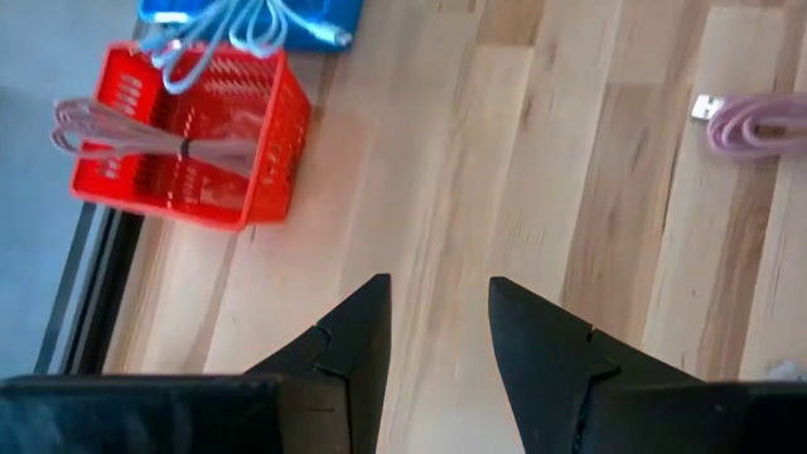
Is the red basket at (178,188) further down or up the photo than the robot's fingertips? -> Up.
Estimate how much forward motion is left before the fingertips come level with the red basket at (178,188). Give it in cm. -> 21.7 centimeters.
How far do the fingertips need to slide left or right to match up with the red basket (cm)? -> 19.2 centimeters to the left.
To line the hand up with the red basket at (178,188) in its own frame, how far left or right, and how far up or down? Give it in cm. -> 19.2 centimeters to the left and 2.3 centimeters down.
